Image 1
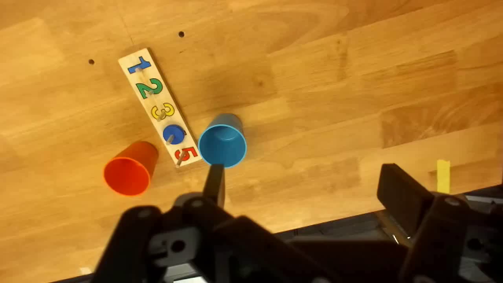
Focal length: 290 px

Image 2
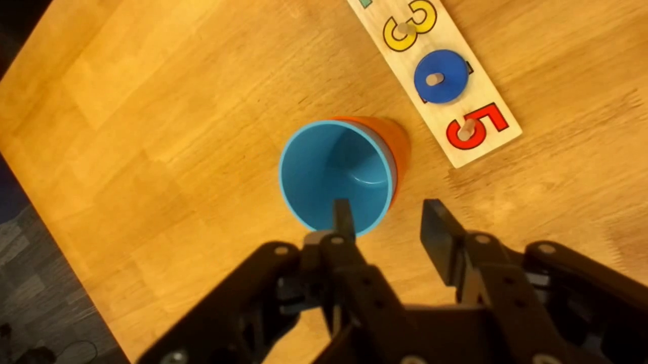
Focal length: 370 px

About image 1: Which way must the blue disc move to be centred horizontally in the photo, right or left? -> Right
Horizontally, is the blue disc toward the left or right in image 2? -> Right
